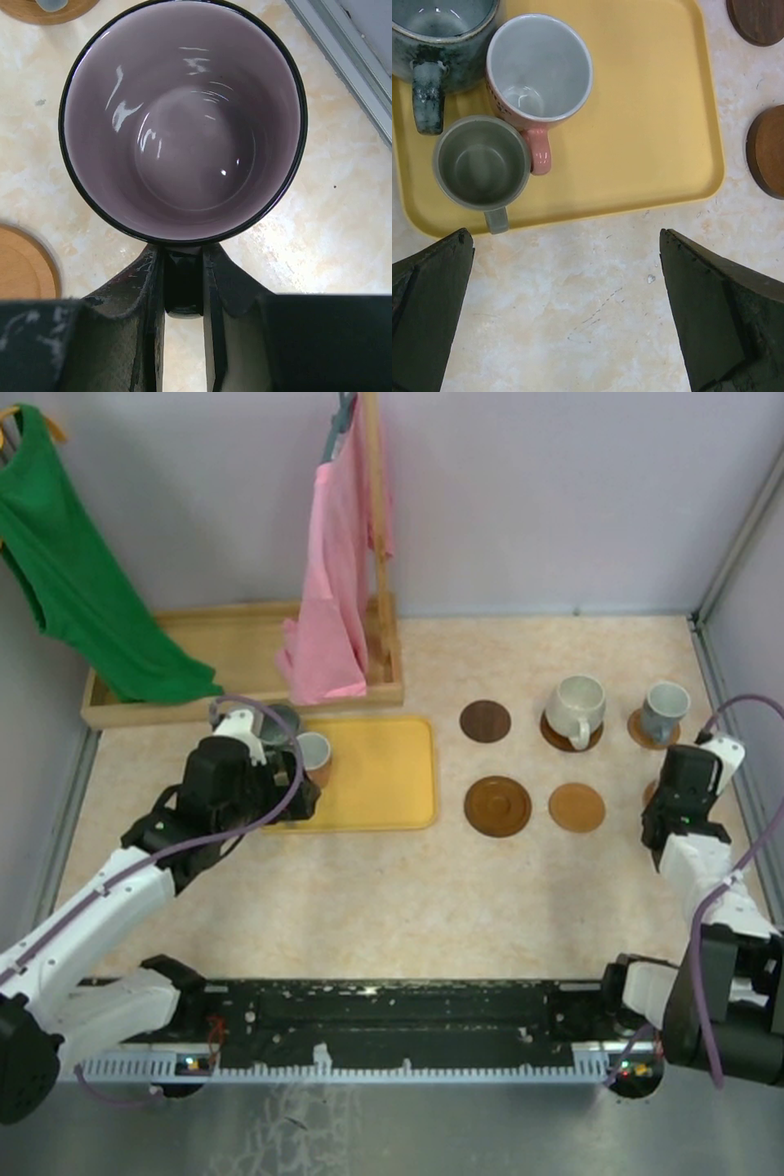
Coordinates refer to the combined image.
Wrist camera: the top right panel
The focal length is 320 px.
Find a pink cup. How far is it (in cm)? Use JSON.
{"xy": [540, 70], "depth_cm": 25.1}
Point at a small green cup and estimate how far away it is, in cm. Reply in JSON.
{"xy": [480, 163], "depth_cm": 26.6}
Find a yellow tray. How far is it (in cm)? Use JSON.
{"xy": [642, 123], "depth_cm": 31.7}
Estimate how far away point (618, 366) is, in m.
0.30
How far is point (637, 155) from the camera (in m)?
0.31
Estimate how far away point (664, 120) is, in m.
0.32
